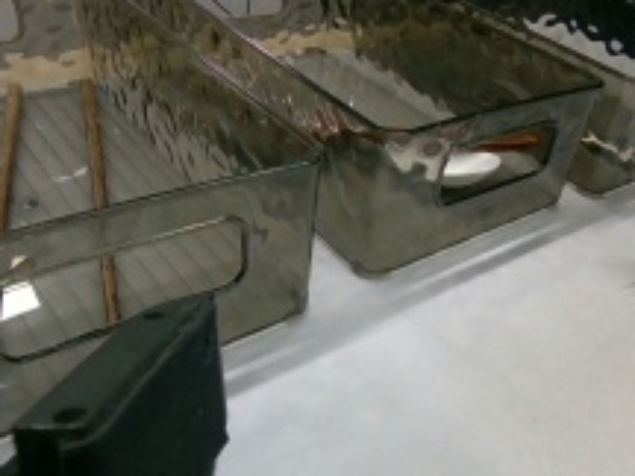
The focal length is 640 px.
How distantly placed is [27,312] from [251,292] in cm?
9.0

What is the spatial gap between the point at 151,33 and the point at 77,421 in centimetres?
30.2

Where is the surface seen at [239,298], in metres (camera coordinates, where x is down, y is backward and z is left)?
(0.023, -0.248, 0.029)

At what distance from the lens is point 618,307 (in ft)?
0.97

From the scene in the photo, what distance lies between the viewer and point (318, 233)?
1.068 feet

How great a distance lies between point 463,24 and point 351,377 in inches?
10.17

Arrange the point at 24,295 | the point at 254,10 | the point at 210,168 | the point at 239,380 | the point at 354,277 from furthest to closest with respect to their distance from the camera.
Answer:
the point at 254,10 → the point at 210,168 → the point at 354,277 → the point at 24,295 → the point at 239,380

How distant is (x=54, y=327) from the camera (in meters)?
0.26

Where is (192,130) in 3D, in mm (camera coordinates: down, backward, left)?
(-52, -329, 59)

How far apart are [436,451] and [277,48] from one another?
37.3 cm

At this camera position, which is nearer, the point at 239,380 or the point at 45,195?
the point at 239,380

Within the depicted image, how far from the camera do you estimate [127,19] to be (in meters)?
0.36

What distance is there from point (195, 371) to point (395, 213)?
201 millimetres

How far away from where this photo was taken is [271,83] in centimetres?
31.4

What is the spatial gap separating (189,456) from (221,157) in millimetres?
232

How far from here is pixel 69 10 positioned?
16.41 inches

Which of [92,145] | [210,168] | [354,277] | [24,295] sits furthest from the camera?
[92,145]

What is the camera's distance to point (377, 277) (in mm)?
302

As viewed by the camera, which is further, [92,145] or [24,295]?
[92,145]

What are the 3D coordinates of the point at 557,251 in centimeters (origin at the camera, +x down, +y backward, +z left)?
(0.7, -33.2, -13.0)

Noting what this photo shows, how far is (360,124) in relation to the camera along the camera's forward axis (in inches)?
10.34

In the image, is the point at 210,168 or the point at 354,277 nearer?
the point at 354,277

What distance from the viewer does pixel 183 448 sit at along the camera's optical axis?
0.276 ft
